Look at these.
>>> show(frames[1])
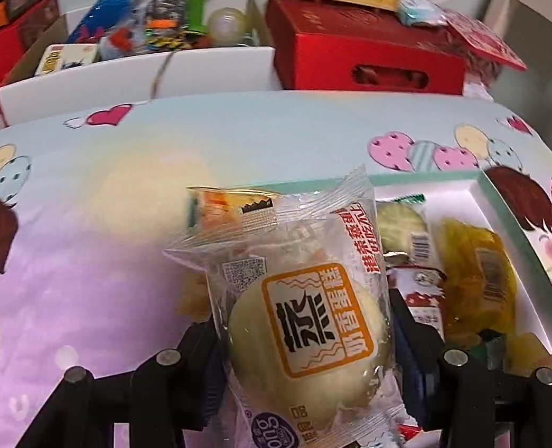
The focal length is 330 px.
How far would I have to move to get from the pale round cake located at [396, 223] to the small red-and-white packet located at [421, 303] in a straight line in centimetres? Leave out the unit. 7.3
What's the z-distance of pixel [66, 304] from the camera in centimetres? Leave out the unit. 20.6
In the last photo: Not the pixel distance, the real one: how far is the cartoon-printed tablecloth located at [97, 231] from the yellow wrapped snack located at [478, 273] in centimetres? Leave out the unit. 29.9
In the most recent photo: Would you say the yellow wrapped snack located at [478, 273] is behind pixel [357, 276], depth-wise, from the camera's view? yes
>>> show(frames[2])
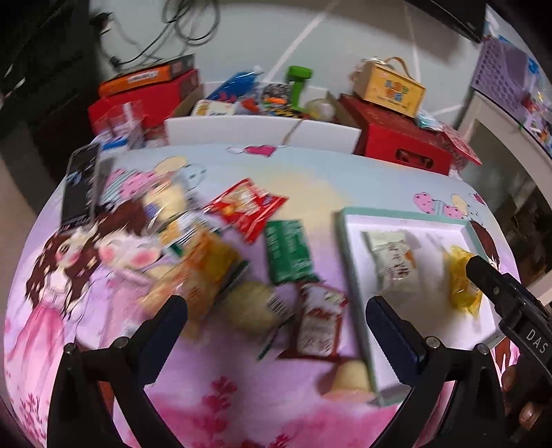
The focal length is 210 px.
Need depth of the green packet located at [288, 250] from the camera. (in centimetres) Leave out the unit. 21.7
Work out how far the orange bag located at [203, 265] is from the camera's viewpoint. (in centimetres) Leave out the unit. 17.5
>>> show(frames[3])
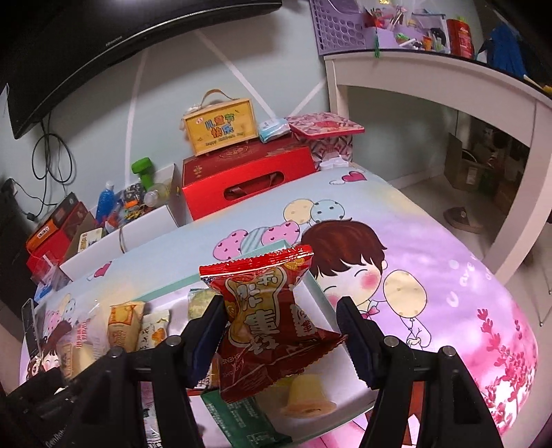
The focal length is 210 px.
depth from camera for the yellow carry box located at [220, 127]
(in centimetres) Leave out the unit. 53.6
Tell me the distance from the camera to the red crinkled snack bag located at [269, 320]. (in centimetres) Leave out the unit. 10.4
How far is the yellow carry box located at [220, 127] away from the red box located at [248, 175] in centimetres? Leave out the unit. 20.8
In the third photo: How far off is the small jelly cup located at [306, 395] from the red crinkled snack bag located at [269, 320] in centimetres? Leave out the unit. 9.9
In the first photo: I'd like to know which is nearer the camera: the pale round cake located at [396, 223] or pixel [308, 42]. pale round cake located at [396, 223]
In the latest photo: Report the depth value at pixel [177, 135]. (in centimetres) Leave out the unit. 58.1
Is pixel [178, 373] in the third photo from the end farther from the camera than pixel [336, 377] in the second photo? no
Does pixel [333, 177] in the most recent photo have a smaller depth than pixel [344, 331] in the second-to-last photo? no
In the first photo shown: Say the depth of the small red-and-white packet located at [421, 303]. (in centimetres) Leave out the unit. 20.3
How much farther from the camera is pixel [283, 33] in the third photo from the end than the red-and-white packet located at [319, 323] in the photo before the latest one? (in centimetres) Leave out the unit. 28.8
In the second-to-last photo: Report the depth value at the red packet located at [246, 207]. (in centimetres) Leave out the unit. 22.8
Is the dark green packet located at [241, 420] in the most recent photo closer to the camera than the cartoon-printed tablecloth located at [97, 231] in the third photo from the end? yes
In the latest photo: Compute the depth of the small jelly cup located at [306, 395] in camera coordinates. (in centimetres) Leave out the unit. 14.2
